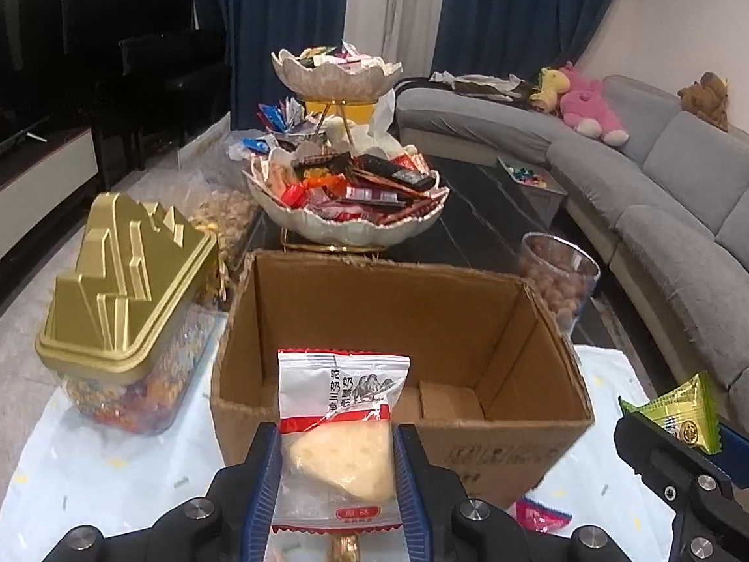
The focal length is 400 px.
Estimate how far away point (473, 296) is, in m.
0.325
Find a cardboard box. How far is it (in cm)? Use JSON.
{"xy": [494, 397], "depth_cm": 36.6}
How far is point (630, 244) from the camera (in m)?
1.007
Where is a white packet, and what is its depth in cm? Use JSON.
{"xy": [339, 400], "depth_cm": 12.6}
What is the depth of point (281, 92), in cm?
221.6
